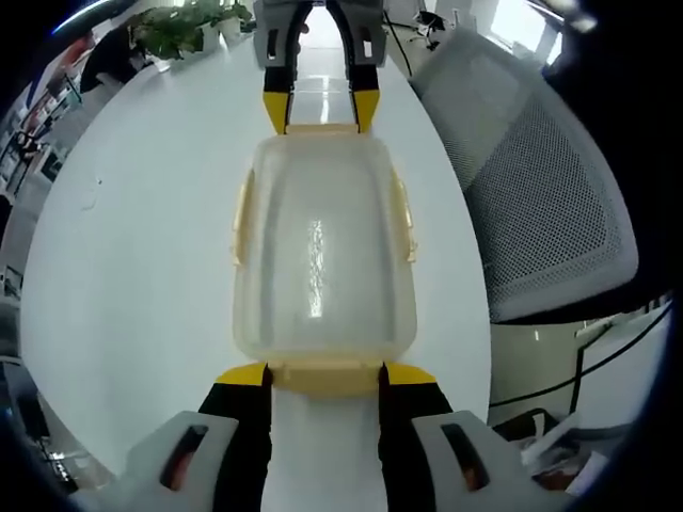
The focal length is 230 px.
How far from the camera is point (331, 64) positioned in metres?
0.333

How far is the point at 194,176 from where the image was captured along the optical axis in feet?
0.743

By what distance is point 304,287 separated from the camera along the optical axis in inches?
5.52

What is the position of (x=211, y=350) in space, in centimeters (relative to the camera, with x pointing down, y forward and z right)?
(8.0, 16.5, -10.7)

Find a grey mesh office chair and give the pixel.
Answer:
(544, 192)

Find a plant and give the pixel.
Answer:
(181,27)

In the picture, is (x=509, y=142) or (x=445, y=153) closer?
(x=509, y=142)

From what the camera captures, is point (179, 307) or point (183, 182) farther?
point (183, 182)

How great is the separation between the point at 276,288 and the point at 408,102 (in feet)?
1.126

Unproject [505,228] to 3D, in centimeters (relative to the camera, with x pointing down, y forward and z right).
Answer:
(-3.3, 19.6, 18.7)

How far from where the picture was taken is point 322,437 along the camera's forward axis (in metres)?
0.144

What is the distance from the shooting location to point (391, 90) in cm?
29.9

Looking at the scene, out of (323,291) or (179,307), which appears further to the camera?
(179,307)

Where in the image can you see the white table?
(139, 267)

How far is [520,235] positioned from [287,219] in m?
0.225

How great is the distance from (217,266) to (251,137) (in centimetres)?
17.3

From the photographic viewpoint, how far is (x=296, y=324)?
0.132 metres

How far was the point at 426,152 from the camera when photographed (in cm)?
24.5

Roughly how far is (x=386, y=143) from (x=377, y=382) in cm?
25.2

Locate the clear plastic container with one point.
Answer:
[320, 245]

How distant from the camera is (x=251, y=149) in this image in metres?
0.239
